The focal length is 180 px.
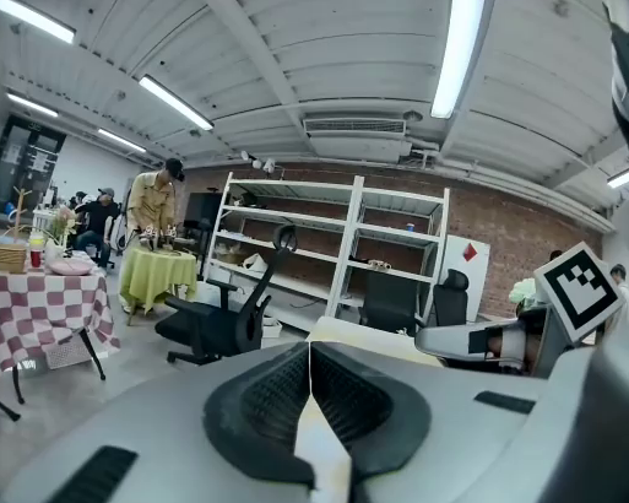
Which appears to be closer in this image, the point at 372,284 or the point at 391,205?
the point at 372,284

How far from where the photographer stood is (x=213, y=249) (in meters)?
2.577

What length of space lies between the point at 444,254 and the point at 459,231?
0.860 metres

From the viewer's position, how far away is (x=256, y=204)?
269.8 centimetres

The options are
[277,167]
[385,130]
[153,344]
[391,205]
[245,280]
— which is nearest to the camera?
[153,344]

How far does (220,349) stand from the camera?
812 mm

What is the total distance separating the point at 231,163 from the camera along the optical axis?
347.7 cm

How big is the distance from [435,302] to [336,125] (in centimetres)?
222.2

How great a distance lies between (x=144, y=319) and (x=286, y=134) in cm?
323.9

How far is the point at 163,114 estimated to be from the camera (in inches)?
88.28

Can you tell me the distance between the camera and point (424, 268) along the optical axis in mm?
2182

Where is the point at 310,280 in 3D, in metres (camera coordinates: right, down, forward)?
(-0.054, 0.430, 2.731)

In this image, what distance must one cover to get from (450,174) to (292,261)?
2598mm

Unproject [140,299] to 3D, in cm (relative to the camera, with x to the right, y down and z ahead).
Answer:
(-134.4, 37.6, 108.1)

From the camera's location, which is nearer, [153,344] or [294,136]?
[153,344]

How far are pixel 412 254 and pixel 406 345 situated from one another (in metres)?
2.103

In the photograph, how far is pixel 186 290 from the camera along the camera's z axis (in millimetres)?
1503

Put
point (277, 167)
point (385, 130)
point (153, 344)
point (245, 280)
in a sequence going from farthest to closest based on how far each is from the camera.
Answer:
point (245, 280) > point (277, 167) > point (385, 130) > point (153, 344)

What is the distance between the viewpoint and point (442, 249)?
167.1 centimetres

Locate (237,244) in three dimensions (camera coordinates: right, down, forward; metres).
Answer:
(-1.252, -0.111, 2.864)

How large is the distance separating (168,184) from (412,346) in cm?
210.9

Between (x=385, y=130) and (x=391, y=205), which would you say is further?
(x=391, y=205)

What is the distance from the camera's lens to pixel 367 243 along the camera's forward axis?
252.4cm
